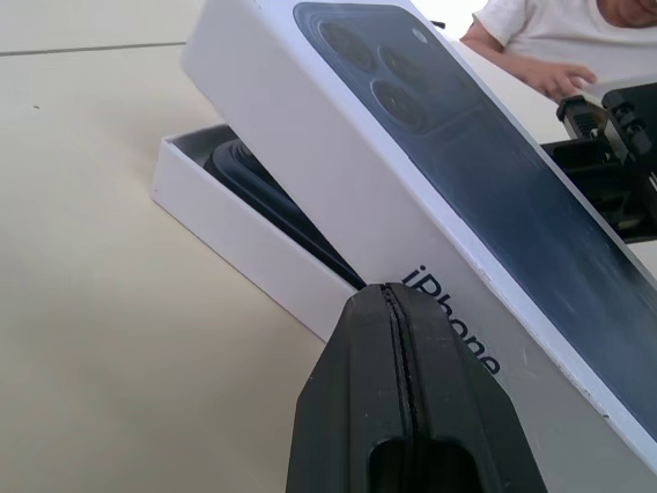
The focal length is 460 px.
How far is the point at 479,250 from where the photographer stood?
3.44 inches

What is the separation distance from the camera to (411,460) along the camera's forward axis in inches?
2.22

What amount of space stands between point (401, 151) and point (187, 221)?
7.8 centimetres

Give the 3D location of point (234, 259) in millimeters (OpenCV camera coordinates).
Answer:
(-28, 4, 139)

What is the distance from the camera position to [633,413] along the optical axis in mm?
87

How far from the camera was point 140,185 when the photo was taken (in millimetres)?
151

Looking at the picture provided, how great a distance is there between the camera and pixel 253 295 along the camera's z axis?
136 mm

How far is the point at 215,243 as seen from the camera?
0.14 meters

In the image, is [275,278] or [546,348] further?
[275,278]

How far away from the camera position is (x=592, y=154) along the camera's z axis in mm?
174

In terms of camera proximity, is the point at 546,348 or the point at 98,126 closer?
the point at 546,348

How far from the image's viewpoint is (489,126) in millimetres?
140

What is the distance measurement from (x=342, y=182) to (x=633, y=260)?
11.4cm

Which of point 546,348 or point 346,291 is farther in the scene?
point 346,291

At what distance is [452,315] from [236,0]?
7.8cm

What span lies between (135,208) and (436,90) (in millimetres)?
97

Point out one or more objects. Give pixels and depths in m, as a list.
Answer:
- phone (278, 208): 0.127 m
- white box (243, 241): 0.133 m

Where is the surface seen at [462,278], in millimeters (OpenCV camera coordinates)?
(26, 6, 86)
